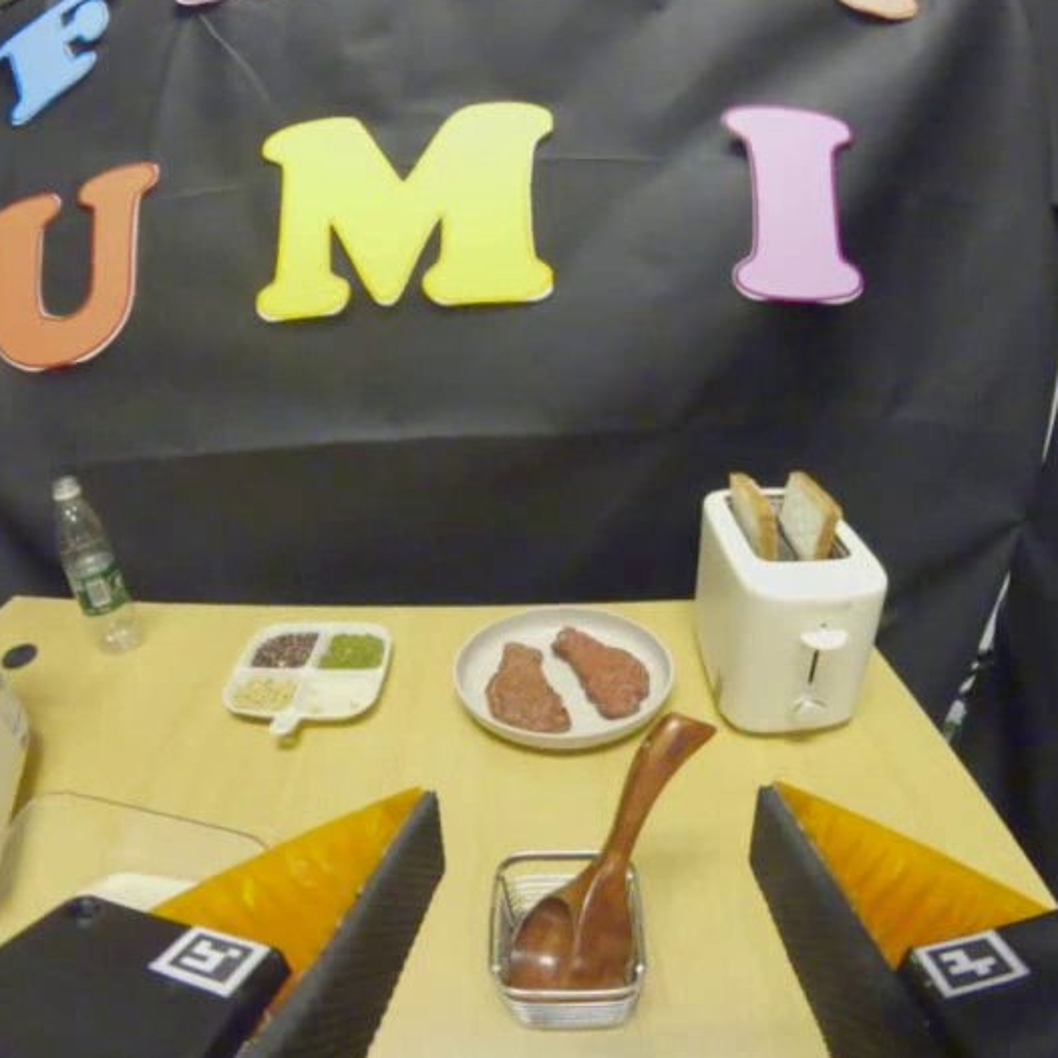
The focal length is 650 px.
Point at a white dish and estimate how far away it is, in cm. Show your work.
Position in the image: (534, 624)
Opposite edges: (453, 678), (672, 678)
Apparent span = 672 − 453 = 219 px
Real span ≈ 20.5 cm
Distance from the camera = focal length × real span ÷ apparent span = 650 × 20.5 ÷ 219 = 60.8 cm
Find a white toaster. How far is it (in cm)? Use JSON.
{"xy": [783, 610], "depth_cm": 46.1}
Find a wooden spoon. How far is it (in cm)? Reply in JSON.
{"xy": [578, 932], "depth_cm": 25.9}
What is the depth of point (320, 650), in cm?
61.8
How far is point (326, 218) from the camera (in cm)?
64.3
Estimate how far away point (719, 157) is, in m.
0.660
